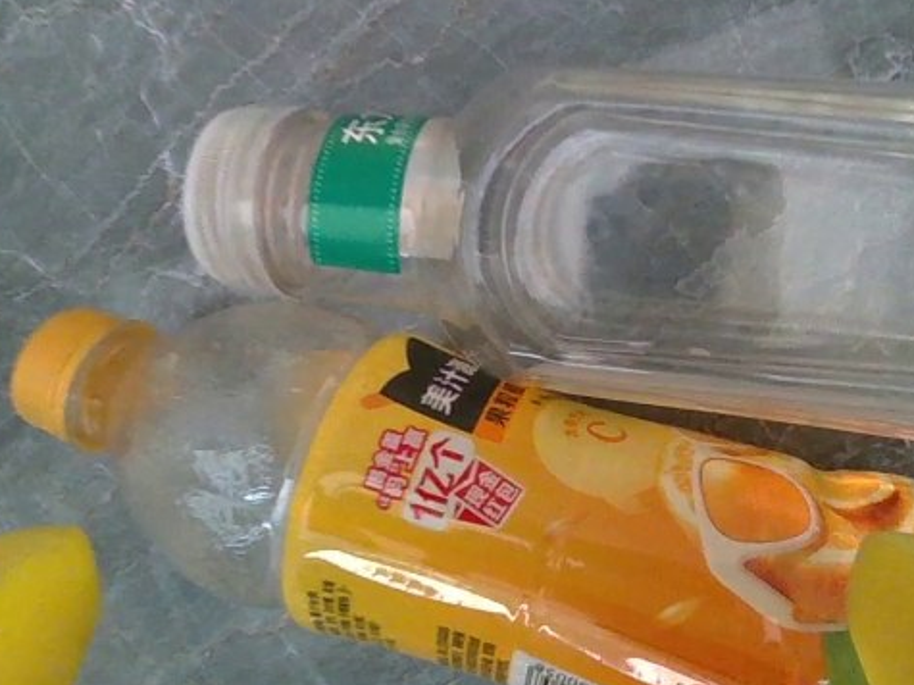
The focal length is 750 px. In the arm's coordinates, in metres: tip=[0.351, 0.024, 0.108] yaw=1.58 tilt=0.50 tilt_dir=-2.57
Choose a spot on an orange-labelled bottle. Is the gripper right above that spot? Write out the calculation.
Orange-labelled bottle: at (580, 537)
Spot straight below the gripper: (534, 480)
Gap right in the picture ≈ 0.009 m
Gap up in the picture ≈ -0.009 m
Picture right, in the arm's axes = (cos(yaw), sin(yaw)) = (cos(1.58), sin(1.58)) = (-0.009, 1.000)
Picture up, in the arm's axes = (-sin(yaw), cos(yaw)) = (-1.000, -0.009)
Move = gap right * picture right + gap up * picture up = 0.009 * (-0.009, 1.000) + (-0.009) * (-1.000, -0.009) = (0.009, 0.009) m
Goal = tip + move = (0.351, 0.024) + (0.009, 0.009) = (0.360, 0.033) m
Distance to move = sqrt(0.009^2 + 0.009^2) = 0.013 m
Lined up (within 0.02 m)? 0.013 < 0.02, so yes
